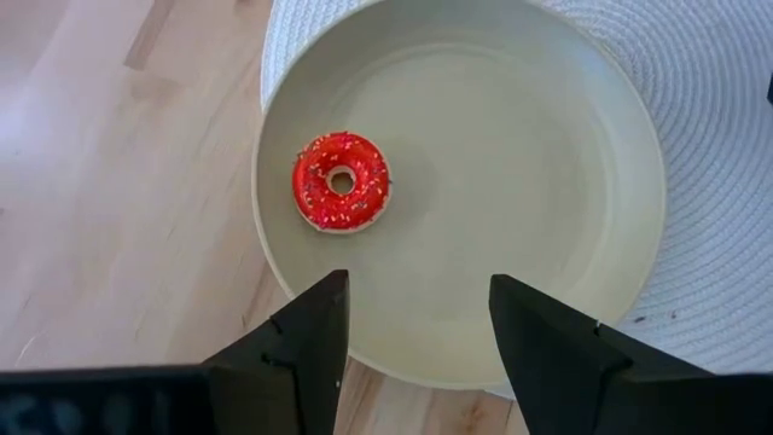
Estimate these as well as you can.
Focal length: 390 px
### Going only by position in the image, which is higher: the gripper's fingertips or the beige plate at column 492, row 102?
In the image, the beige plate at column 492, row 102 appears higher than the gripper's fingertips.

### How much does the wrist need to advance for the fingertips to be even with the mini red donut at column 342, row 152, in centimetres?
Around 9.1 cm forward.

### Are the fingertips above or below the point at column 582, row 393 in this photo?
In the photo, the fingertips are above the point at column 582, row 393.

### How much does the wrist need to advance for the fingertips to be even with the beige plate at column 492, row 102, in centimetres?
Around 12.7 cm forward.

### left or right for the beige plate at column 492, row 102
Confirmed: right.

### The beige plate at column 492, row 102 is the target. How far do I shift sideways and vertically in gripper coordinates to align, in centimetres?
Aligning the claw with the beige plate at column 492, row 102 in the tool frame takes 4.5 cm right and 4.4 cm up.

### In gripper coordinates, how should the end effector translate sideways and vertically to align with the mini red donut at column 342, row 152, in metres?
The gripper should go 0.033 m left and 0.023 m up.

